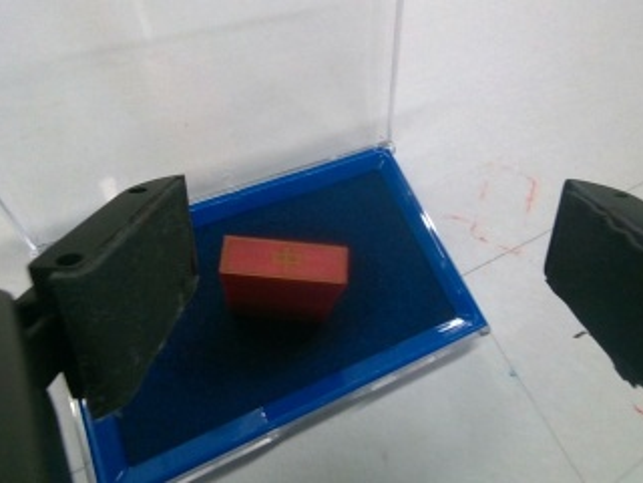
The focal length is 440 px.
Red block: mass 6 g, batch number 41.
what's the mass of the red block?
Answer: The red block's mass is 6 g.
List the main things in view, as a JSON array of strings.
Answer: ["red block", "blue tray with clear plastic sides", "black gripper fingers", "white surface with pen marks"]
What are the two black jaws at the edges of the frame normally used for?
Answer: They're gripper fingers, used to grasp and hold objects.
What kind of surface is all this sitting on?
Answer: It's on a white surface with some thin lines and faint red marks drawn on it.
How long would a straight line from the red block at 282,274 to the point at 47,308 be?
Answer: approximately 6.5 centimeters
Which of these is closer to the viewer: the red block at 282,274 or the point at 159,306?
Answer: the point at 159,306
